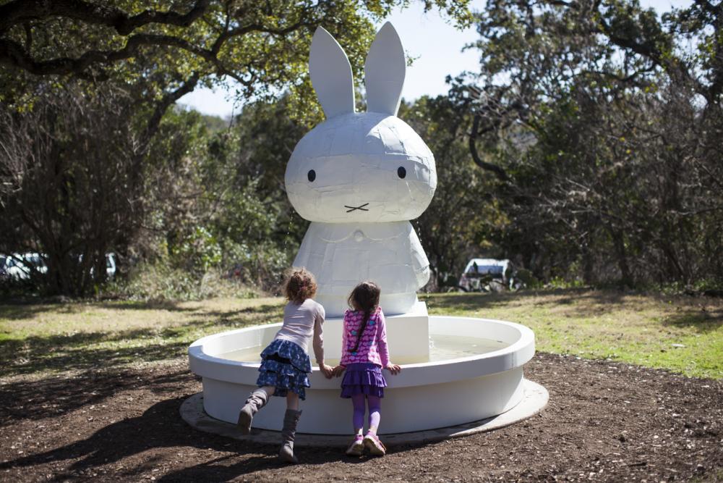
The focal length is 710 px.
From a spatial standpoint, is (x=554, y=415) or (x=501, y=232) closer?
(x=554, y=415)

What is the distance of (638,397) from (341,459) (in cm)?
322

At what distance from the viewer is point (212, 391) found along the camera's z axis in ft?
20.8

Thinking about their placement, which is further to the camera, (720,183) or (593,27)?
(593,27)

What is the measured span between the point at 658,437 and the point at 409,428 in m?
1.94

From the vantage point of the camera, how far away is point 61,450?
18.6 ft

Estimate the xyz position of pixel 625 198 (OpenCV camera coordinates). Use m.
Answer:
(6.06, -0.98, 16.34)

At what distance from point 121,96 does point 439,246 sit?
1128 centimetres

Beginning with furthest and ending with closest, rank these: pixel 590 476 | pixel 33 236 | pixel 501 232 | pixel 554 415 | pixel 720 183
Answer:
1. pixel 501 232
2. pixel 33 236
3. pixel 720 183
4. pixel 554 415
5. pixel 590 476

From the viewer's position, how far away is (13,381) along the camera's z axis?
28.3 feet

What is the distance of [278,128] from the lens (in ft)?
82.6

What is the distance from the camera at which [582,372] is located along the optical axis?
8078 mm

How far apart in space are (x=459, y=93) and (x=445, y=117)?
35.6 inches

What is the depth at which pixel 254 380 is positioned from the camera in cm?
580

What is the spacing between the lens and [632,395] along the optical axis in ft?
22.7

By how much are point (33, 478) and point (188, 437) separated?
126cm

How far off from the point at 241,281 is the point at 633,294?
1014 centimetres

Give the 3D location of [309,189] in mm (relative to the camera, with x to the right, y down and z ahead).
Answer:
(-514, -510, 6965)

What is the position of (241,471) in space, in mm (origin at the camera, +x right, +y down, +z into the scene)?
(-843, 1614, 5008)

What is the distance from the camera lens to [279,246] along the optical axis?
23969mm

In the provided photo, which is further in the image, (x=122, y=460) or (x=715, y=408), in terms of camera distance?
(x=715, y=408)

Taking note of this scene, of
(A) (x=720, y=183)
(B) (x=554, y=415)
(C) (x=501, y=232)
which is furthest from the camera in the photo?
(C) (x=501, y=232)

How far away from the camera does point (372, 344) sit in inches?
219
